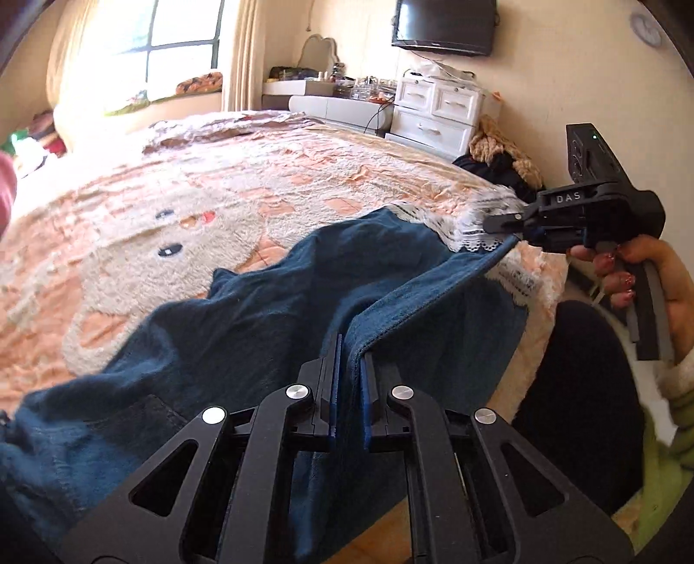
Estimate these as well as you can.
between the point at x=158, y=196 and the point at x=322, y=110 which is further from camera
Answer in JSON.
Answer: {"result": "point at x=322, y=110"}
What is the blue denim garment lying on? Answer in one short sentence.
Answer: The blue denim garment is lying on a bed.
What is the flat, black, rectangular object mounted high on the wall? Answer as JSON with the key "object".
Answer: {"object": "television"}
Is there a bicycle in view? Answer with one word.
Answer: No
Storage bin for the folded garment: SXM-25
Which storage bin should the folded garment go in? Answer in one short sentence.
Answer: The folded garment should go in storage bin SXM-25.
Looking from the camera, how much further away is the point at x=438, y=115 than the point at x=557, y=211? I need it in millimeters. Answer in JSON.
Answer: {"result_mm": 1037}
